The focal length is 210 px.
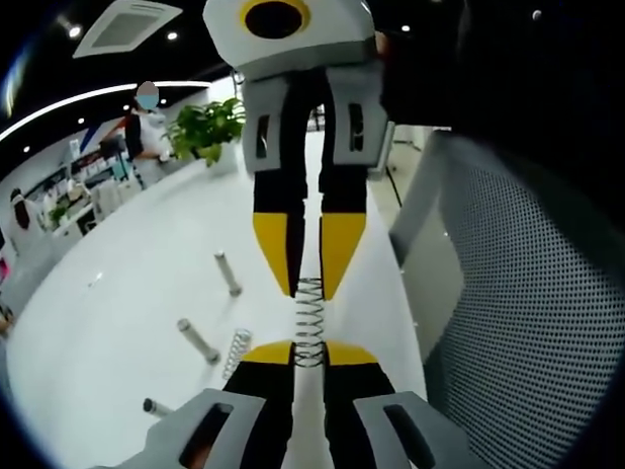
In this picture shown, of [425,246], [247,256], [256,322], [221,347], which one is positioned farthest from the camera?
[247,256]

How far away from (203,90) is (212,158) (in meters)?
4.690

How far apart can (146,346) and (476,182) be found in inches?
15.52

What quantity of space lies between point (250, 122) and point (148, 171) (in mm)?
1562

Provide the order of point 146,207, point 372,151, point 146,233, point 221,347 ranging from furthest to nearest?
point 146,207 > point 146,233 > point 221,347 > point 372,151

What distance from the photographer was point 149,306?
22.2 centimetres

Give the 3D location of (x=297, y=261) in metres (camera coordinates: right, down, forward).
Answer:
(-0.008, 0.015, 0.120)

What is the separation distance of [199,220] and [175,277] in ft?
0.658

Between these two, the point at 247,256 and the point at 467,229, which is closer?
the point at 467,229

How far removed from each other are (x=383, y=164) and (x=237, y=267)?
0.242 m

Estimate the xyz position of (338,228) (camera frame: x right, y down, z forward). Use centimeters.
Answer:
(1.2, -0.3, 10.1)

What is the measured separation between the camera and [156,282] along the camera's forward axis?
26.7 centimetres

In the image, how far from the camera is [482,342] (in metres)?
0.113

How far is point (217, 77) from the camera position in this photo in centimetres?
347.3

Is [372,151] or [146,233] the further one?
[146,233]

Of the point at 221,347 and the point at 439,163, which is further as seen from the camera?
the point at 439,163

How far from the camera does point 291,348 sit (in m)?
0.094

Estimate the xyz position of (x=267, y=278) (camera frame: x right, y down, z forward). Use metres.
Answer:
(-0.055, 0.053, 0.256)

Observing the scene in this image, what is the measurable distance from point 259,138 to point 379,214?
29.2 centimetres

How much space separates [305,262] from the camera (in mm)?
273

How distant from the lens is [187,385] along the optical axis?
0.134 meters

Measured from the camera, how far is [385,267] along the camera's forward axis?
248 mm

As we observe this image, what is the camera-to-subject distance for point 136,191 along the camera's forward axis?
2255 millimetres
